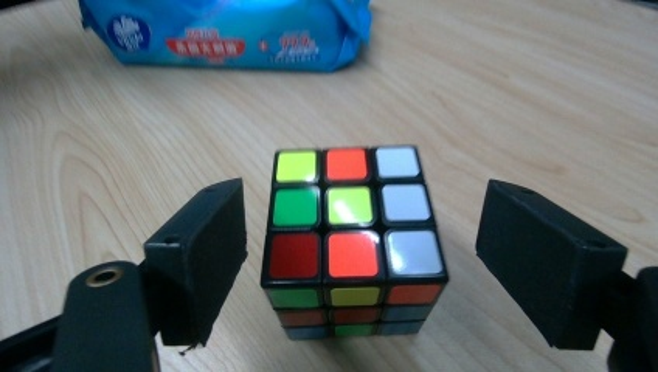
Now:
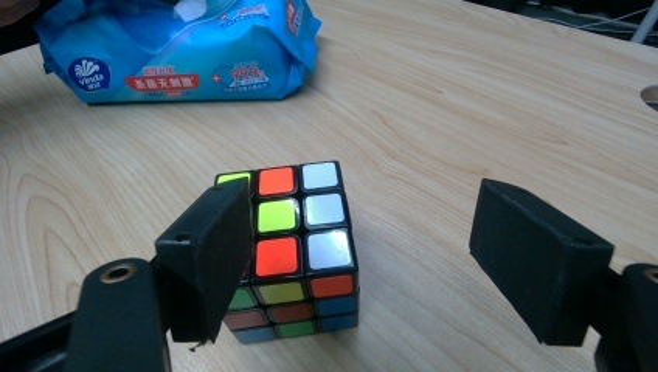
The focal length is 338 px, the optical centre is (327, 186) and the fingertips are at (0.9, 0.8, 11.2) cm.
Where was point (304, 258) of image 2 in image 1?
[385, 260]
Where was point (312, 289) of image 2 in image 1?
[390, 295]
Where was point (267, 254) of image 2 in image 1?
[341, 252]
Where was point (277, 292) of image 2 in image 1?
[349, 295]
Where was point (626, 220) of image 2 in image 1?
out of view
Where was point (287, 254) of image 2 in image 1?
[365, 253]
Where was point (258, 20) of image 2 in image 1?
out of view
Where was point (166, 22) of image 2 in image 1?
out of view
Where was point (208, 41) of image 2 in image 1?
[258, 5]
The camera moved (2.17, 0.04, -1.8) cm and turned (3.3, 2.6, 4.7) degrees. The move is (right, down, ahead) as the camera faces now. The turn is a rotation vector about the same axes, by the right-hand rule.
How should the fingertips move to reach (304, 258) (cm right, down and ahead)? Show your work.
In image 1: (385, 260)
Lens distortion: small
Corrected for the turn = (385, 260) rotated by (-3.3, -2.6, -4.7) degrees = (377, 276)
Parallax in x = 377 - 304 = 73 px
Pixels from centre = 377 - 327 = 50 px
Depth = (focal length · move right - pixels from centre · move ahead) / parallax = (338 · 2.17 - 50 · (-1.8)) / 73 = (733.46 - (-90)) / 73 = 823.46 / 73 = 11.3 cm
Right of the camera = (x - centre x) · depth / focal length = (304 - 327) · 11.3 / 338 = -0.8 cm
Down from the camera = (y - centre y) · depth / focal length = (258 - 186) · 11.3 / 338 = 2.4 cm
Offset = (right, down, depth) - fingertips = (-0.8, 2.4, 11.3) - (0.9, 0.8, 11.2) = (-1.7, 1.6, 0.1) cm
Between the fingers? maybe
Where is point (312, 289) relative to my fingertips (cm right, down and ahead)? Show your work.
In image 1: (390, 295)
Lens distortion: small
Corrected for the turn = (390, 295) rotated by (-3.3, -2.6, -4.7) degrees = (385, 311)
Parallax in x = 385 - 312 = 73 px
Pixels from centre = 385 - 327 = 58 px
Depth = (focal length · move right - pixels from centre · move ahead) / parallax = (338 · 2.17 - 58 · (-1.8)) / 73 = (733.46 - (-104.4)) / 73 = 837.86 / 73 = 11.5 cm
Right of the camera = (x - centre x) · depth / focal length = (312 - 327) · 11.5 / 338 = -0.5 cm
Down from the camera = (y - centre y) · depth / focal length = (289 - 186) · 11.5 / 338 = 3.5 cm
Offset = (right, down, depth) - fingertips = (-0.5, 3.5, 11.5) - (0.9, 0.8, 11.2) = (-1.4, 2.7, 0.3) cm
Between the fingers? no
